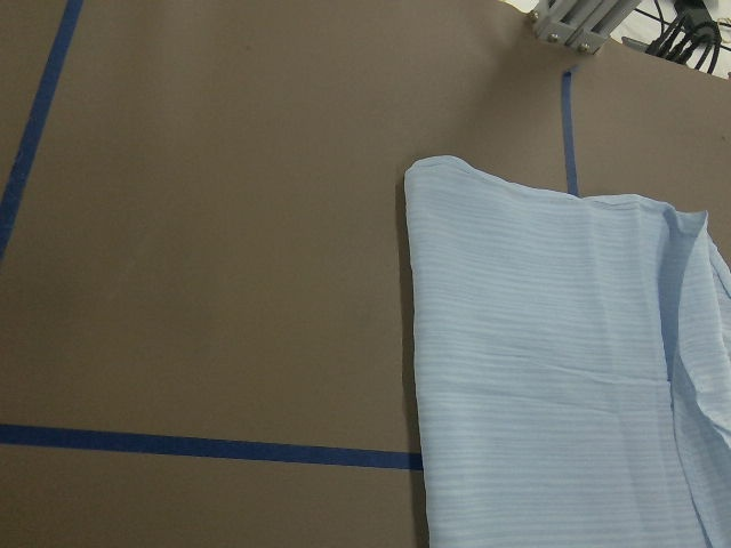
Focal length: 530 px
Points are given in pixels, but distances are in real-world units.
- Compute the norm of the vector from the spot at <209, 143> to the spot at <214, 211>. Tell me briefly.
- Estimated: 5.1cm.
- How far apart, point to point, are the spot at <176, 338> and the spot at <19, 78>? Tell me briefly.
- Just about 19.6cm.
- How far from the spot at <41, 75> is the spot at <335, 276>? Answer in a sentence.
- I'd say 22.9cm.
- Estimate the camera's range to the spot at <17, 263>. Tell me briefly.
- Estimated at 30.1cm.
- Let me know the depth of the spot at <41, 75>. Tell me briefly.
- Maybe 34.0cm.
